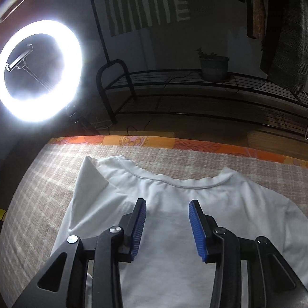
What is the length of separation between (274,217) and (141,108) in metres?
0.92

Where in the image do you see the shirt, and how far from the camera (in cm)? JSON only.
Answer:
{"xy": [168, 213], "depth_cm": 14.9}

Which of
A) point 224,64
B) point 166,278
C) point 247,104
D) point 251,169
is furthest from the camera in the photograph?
point 247,104

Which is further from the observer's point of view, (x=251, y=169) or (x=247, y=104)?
(x=247, y=104)

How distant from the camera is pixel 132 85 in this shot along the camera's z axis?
73.5cm

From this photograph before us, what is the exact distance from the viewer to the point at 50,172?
284 millimetres

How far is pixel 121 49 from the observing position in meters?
0.96

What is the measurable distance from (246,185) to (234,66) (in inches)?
40.44

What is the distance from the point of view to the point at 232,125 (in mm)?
682

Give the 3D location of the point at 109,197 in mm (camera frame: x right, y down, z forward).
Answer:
(-57, 54, 173)

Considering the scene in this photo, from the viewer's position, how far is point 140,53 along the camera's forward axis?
37.79 inches

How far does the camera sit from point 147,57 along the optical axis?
972 millimetres

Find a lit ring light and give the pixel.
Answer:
(38, 71)

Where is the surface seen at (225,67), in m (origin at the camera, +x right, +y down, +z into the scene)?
(0.322, -0.416, 0.539)

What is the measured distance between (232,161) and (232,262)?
0.17 meters

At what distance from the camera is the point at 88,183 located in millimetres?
188

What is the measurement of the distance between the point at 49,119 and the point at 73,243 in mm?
361

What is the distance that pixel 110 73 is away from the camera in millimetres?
1079

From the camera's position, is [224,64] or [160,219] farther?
[224,64]

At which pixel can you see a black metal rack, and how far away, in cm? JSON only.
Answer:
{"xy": [211, 94], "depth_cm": 88.3}
